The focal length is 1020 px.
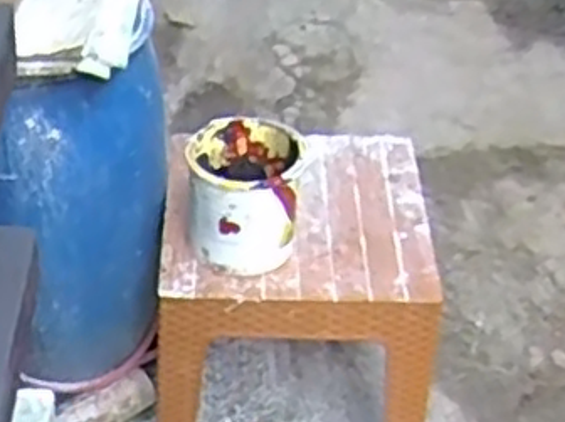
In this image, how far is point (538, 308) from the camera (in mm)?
2410

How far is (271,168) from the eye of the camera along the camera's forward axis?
1.705m

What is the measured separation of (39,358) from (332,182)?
618mm

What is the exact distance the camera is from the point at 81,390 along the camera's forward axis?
1889mm

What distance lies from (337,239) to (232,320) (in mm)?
233

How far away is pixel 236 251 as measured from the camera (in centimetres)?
165.8

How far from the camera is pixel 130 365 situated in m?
1.938

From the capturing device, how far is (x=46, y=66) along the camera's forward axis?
139.0cm

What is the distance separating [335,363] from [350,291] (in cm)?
57.1

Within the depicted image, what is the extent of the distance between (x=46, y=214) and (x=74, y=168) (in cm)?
8.6

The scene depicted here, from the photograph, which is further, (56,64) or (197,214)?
(197,214)

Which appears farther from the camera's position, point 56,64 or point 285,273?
point 285,273

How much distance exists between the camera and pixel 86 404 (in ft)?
6.246

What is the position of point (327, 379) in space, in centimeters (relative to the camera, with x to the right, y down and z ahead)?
(9.4, 35.6, 216.0)

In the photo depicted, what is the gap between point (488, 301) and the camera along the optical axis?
237.6 cm

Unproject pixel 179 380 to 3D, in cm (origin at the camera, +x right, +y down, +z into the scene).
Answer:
(-18.1, 29.8, 177.0)

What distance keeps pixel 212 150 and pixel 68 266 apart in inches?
12.02

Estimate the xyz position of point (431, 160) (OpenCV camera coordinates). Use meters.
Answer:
(0.387, -0.129, 2.771)

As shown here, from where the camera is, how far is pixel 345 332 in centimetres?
170.3

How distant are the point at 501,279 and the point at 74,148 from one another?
1233 millimetres

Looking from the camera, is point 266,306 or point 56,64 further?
point 266,306
